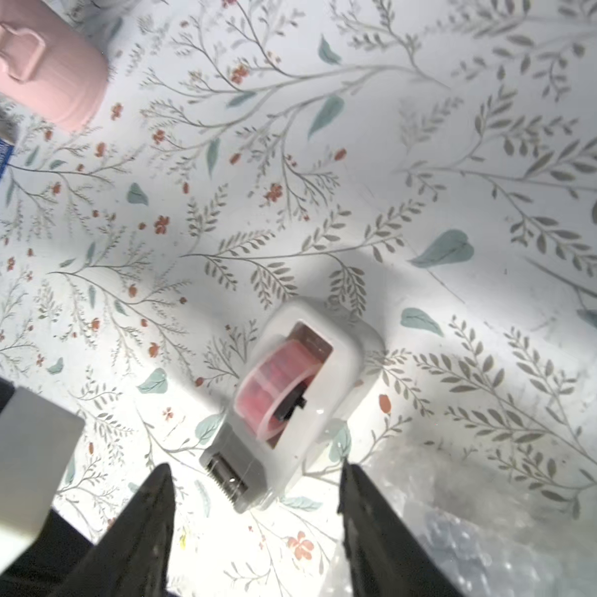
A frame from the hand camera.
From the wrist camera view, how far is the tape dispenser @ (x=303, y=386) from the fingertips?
The tape dispenser @ (x=303, y=386) is 81 mm away.
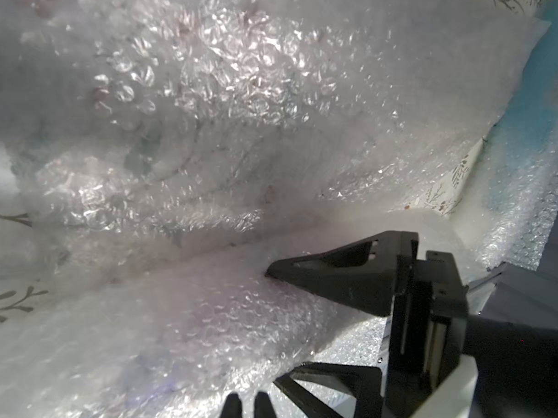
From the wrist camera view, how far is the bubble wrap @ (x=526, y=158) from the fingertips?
The bubble wrap @ (x=526, y=158) is 394 mm away.
